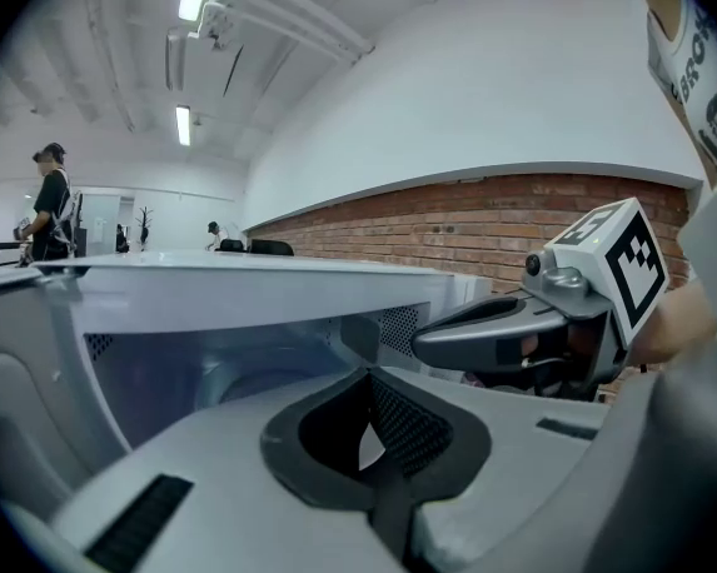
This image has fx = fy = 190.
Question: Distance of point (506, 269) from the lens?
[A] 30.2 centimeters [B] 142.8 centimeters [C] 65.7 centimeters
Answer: [C]

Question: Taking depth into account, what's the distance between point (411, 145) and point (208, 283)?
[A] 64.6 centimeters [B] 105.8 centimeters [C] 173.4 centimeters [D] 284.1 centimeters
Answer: [B]

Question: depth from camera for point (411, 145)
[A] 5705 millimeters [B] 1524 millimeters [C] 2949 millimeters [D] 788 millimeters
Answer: [D]

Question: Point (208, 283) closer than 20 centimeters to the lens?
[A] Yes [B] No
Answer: [A]

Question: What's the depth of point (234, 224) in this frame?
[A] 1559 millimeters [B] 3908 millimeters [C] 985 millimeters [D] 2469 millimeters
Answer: [B]

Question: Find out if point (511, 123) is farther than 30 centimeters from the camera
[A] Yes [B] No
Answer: [A]

